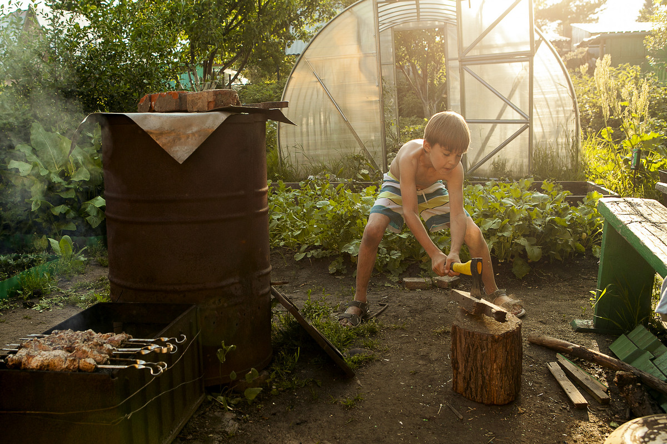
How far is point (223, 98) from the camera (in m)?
2.57
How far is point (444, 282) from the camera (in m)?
4.37
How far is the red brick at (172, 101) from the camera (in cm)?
268.8
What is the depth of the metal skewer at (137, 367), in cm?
175.3
